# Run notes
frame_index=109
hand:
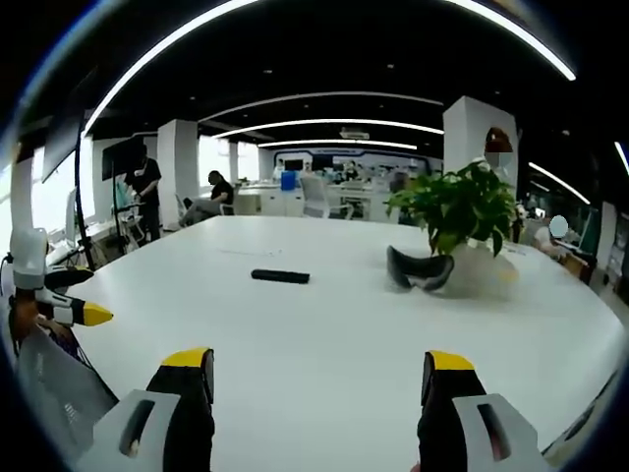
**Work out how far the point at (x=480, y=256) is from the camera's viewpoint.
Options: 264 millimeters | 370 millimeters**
370 millimeters

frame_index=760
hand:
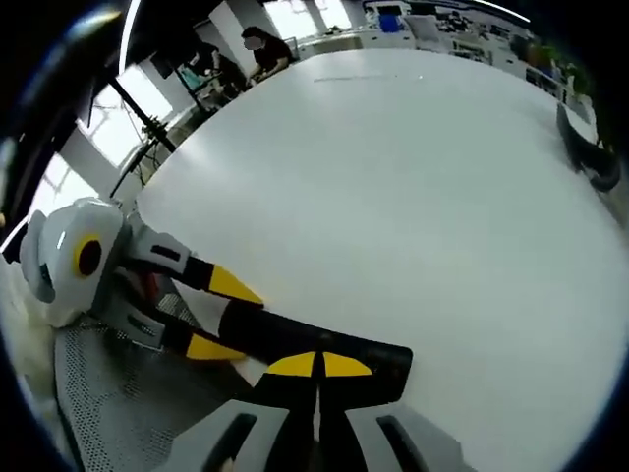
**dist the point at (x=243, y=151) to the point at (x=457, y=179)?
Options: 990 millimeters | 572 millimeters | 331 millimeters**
331 millimeters

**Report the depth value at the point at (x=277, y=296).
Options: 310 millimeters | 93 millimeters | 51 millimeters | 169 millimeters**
169 millimeters

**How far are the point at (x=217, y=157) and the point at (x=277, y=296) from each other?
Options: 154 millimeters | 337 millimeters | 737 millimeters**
337 millimeters

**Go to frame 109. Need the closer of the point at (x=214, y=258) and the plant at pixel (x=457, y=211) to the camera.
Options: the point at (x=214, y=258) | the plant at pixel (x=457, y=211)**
the plant at pixel (x=457, y=211)

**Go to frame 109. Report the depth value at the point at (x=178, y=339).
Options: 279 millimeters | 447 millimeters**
279 millimeters

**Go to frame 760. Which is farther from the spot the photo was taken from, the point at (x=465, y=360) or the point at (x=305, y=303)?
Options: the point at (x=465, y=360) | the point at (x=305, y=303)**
the point at (x=305, y=303)

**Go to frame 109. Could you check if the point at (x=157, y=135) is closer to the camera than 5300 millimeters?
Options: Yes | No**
Yes

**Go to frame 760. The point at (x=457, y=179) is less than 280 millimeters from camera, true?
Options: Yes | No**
Yes

